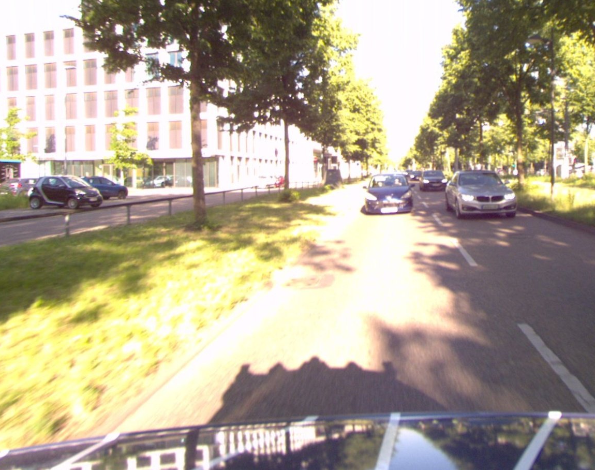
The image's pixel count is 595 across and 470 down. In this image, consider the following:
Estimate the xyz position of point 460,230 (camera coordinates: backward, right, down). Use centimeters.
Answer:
(-1233, 452, -11)

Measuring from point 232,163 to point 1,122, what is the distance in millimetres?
27269

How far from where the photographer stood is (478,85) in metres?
18.8

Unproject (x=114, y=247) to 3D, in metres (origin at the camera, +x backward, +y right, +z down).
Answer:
(-10.83, -3.56, 0.19)

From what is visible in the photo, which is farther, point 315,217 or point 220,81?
point 315,217

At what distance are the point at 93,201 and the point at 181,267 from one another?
57.4 feet

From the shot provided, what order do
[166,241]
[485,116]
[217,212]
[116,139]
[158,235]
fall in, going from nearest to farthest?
[166,241], [158,235], [217,212], [485,116], [116,139]

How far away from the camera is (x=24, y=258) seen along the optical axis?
9.71m

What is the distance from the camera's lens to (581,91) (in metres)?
34.1

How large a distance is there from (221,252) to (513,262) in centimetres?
573

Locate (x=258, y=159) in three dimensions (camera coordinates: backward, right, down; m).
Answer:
(-61.01, -4.17, -9.65)

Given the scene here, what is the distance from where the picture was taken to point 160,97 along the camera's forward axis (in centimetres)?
4935

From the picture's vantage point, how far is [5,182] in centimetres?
3328

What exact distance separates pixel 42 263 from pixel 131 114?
37.6 meters

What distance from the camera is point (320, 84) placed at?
74.0ft

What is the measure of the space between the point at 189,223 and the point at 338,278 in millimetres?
8329

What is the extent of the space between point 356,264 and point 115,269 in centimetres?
397

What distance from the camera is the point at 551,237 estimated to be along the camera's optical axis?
10.2 metres

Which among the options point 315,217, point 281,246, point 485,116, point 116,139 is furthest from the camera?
point 116,139

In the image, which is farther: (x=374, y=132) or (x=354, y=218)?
(x=374, y=132)

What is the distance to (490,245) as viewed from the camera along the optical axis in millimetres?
9805

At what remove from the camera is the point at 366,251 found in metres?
9.91

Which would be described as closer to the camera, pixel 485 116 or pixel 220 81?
pixel 220 81
